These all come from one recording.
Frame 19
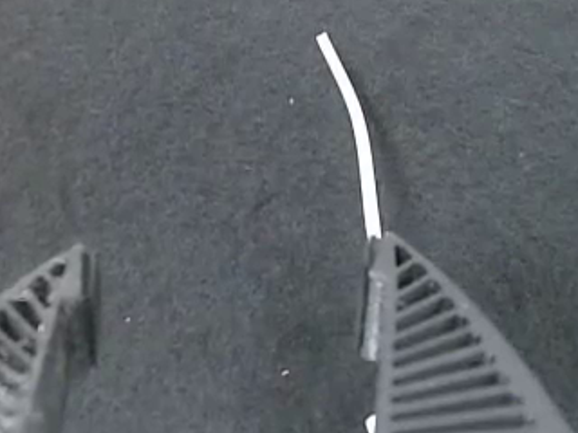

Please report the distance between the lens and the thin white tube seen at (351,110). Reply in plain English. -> Roughly 23.3 cm from the viewpoint.
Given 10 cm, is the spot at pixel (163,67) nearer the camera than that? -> No
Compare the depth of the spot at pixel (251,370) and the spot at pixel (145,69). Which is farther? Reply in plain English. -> That's the spot at pixel (145,69).
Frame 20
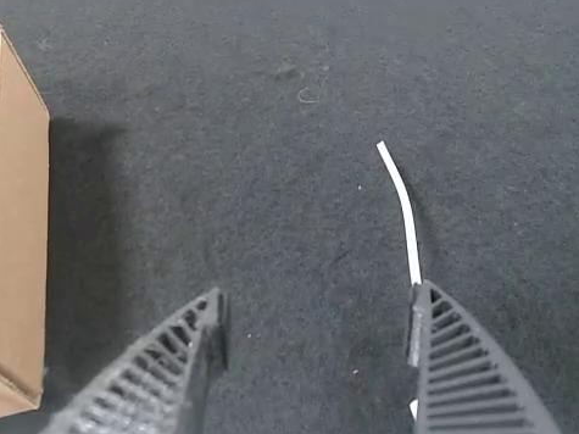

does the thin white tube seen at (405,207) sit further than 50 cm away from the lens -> No
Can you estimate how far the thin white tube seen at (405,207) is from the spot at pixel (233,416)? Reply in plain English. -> Around 10.6 cm, point to point.
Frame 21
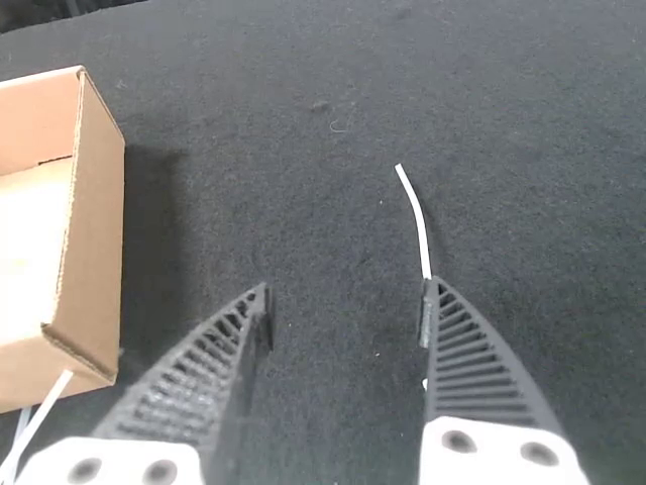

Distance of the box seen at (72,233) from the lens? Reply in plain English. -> The camera is 17.8 cm from the box seen at (72,233).
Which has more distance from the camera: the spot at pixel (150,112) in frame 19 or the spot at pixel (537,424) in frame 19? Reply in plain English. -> The farther one is the spot at pixel (150,112) in frame 19.
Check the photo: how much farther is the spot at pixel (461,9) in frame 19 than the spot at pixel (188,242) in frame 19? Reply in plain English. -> The spot at pixel (461,9) in frame 19 is 4.4 cm farther back.
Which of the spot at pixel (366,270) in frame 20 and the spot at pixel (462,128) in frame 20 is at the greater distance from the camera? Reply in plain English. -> That's the spot at pixel (462,128) in frame 20.
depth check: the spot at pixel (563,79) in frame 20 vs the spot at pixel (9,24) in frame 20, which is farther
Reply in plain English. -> The more distant is the spot at pixel (9,24) in frame 20.
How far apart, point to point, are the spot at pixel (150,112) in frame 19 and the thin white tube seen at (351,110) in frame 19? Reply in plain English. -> Looks like 5.7 cm.
